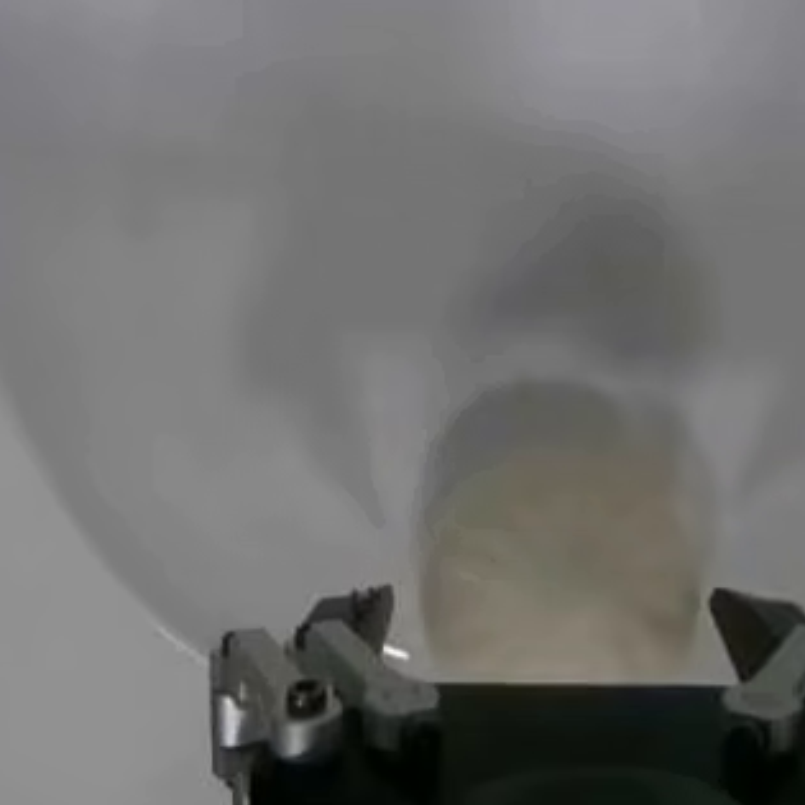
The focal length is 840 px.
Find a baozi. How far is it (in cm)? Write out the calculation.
Location: (563, 543)
Endpoints: (417, 531), (706, 531)
Apparent span = 706 - 417 = 289 px
Physical span ≈ 9.1 cm
Distance = focal length * physical span / apparent span = 840 * 9.1 / 289 = 26.4 cm
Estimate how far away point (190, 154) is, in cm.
23.5
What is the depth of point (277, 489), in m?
0.250
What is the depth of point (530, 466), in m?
0.257
